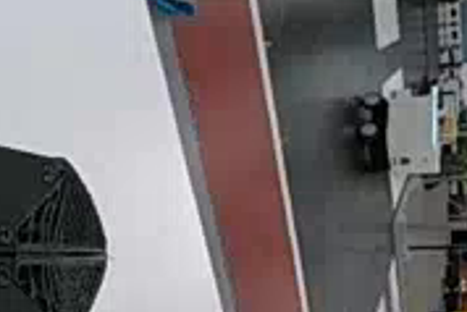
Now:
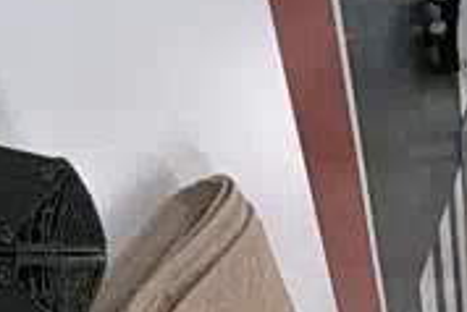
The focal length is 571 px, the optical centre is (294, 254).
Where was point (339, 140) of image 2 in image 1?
[276, 239]
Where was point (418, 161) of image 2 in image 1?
[353, 254]
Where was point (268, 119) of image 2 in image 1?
[194, 302]
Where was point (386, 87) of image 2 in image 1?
[322, 186]
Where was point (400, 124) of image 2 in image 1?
[335, 220]
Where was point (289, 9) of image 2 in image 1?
[227, 118]
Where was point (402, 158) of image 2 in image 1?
[338, 253]
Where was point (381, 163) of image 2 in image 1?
[318, 259]
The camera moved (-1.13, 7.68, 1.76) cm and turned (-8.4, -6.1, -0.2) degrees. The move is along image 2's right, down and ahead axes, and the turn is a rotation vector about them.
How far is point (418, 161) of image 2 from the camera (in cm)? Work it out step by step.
In image 1: (353, 254)
Lens distortion: small
With the camera's turn undone = (353, 254) rotated by (8.4, 6.1, 0.2) degrees = (417, 169)
Parallax in y = 169 − 161 = 8 px, too small to triangulate
Estimated depth ≈ 468.4 cm
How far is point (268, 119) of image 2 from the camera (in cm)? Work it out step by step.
In image 1: (194, 302)
Lens distortion: small
With the camera's turn undone = (194, 302) rotated by (8.4, 6.1, 0.2) degrees = (256, 218)
Parallax in y = 218 − 119 = 99 px
Pixels from centre = 218 − 254 = -36 px
Depth = (focal length × move down − pixels from centre × move ahead) / parallax = (571 × 7.68 − (-36) × 1.76) / 99 = (4385.28 − (-63.36)) / 99 = 4448.64 / 99 = 44.9 cm
